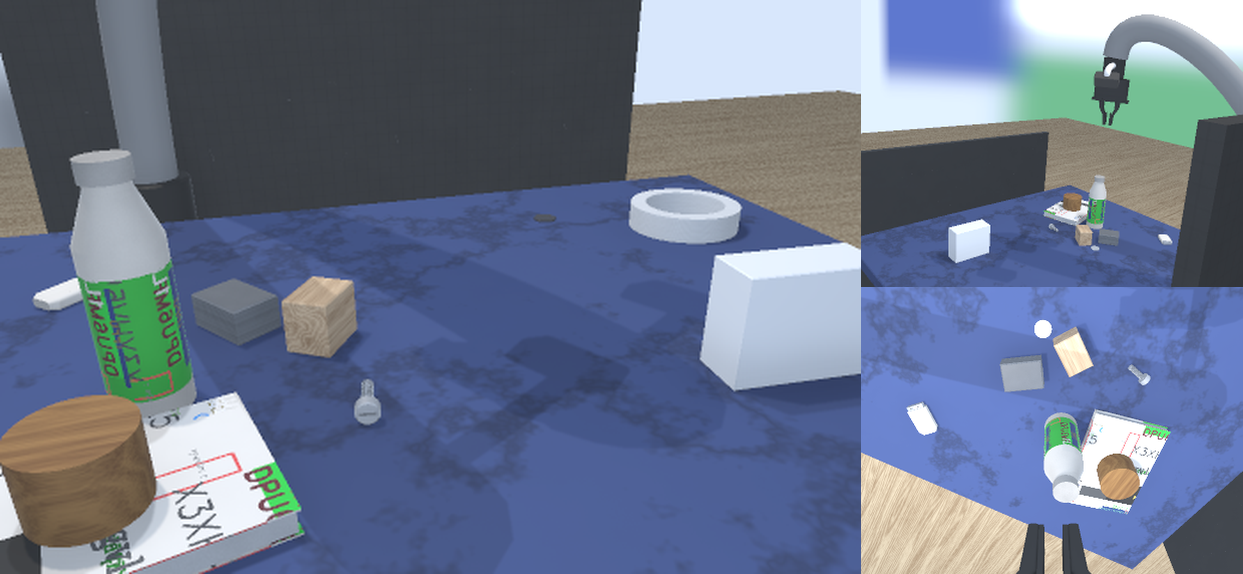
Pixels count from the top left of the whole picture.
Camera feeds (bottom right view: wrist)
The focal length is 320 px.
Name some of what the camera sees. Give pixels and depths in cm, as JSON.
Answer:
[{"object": "cylinder", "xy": [1118, 477], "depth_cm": 47.4}, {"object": "block", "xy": [1071, 352], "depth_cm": 40.1}, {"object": "bottle", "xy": [1063, 457], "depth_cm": 38.4}, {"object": "book", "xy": [1117, 441], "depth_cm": 49.2}, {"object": "plug", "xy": [922, 418], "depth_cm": 47.4}, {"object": "bolt", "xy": [1141, 376], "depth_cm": 44.8}]

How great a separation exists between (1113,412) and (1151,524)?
0.247 m

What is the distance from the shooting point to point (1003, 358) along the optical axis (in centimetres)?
44.2

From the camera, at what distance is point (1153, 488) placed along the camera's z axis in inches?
21.87

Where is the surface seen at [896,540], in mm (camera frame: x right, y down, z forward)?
(-754, 534, 1537)

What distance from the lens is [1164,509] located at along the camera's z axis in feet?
1.899

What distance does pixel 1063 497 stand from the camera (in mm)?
363

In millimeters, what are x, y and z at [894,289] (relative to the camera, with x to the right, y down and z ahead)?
(-193, -172, 401)

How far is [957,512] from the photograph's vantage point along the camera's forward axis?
1.456 metres

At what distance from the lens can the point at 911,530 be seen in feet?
4.942

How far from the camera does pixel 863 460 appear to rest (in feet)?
4.309

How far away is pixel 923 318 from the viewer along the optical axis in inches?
16.46
